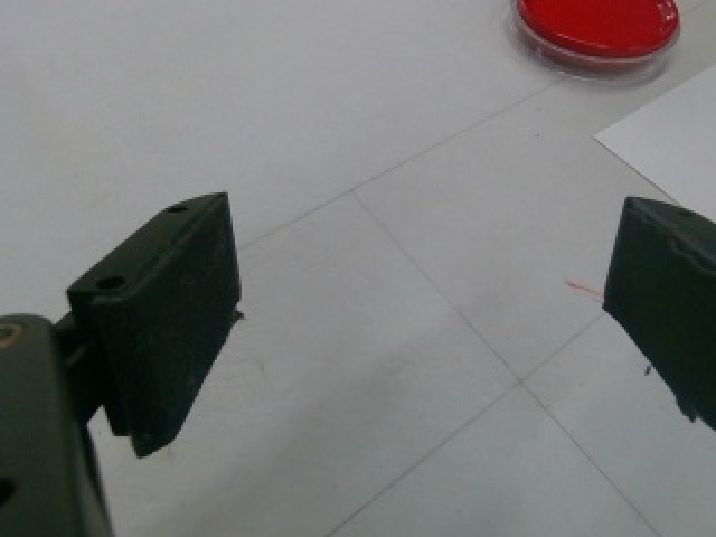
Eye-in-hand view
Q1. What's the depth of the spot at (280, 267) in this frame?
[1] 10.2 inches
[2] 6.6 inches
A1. [2]

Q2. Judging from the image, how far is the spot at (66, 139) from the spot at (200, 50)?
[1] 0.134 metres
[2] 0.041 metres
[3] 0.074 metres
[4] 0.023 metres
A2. [3]

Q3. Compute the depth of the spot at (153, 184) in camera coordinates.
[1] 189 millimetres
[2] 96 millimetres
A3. [1]

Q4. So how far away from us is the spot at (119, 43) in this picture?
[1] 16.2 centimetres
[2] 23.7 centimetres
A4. [2]

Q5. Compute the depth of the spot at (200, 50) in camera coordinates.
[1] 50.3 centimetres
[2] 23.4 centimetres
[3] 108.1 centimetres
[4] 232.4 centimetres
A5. [2]

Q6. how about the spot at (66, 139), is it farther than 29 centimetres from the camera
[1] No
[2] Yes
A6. [1]

